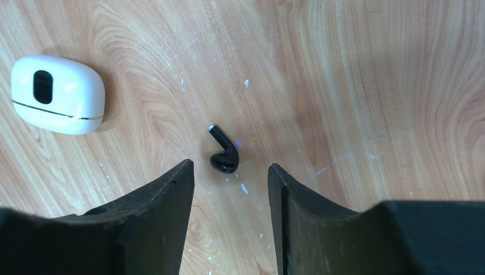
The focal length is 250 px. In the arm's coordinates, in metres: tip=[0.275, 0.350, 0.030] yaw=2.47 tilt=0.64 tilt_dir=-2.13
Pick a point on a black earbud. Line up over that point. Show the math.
Black earbud: pixel (225, 160)
Going straight down, the gripper lands at: (231, 161)
Offset right in the image ~ -0.005 m
Offset up in the image ~ 0.001 m
Image right, in the arm's axes = (cos(yaw), sin(yaw)) = (cos(2.47), sin(2.47)) = (-0.783, 0.622)
Image up, in the arm's axes = (-sin(yaw), cos(yaw)) = (-0.622, -0.783)
Move = offset right * image right + offset up * image up = -0.005 * (-0.783, 0.622) + 0.001 * (-0.622, -0.783) = (0.003, -0.004) m
Target = tip + move = (0.275, 0.350) + (0.003, -0.004) = (0.278, 0.346) m
Distance to move = sqrt(0.003**2 + (-0.004)**2) = 0.005 m
Lined up before moving (within 0.02 m)? 0.005 < 0.02, so yes
